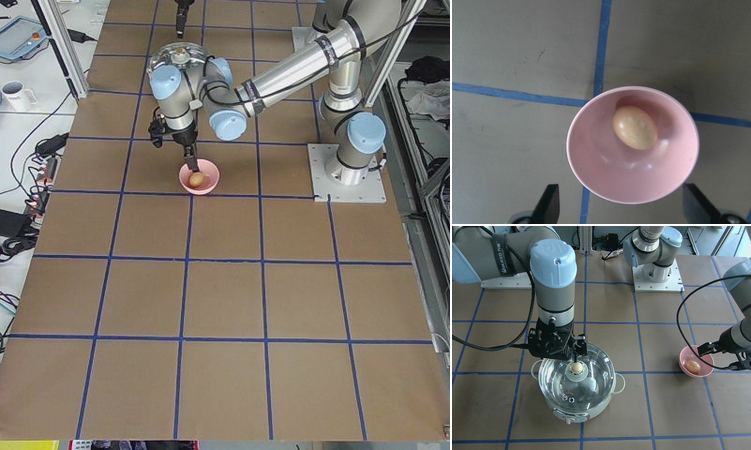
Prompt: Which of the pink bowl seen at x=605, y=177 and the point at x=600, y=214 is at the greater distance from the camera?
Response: the point at x=600, y=214

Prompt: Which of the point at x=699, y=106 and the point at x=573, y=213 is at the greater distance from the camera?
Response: the point at x=573, y=213

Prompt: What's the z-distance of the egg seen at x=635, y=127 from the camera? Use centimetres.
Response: 23.9 cm

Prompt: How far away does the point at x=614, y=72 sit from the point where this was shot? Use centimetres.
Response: 25.7 cm

